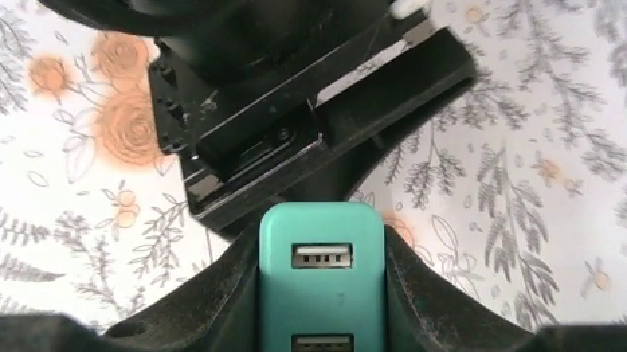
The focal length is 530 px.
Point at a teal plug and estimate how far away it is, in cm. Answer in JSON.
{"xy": [321, 249], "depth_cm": 10.9}
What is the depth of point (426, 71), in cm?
16.2
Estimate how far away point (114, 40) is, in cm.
28.6
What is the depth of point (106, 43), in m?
0.285
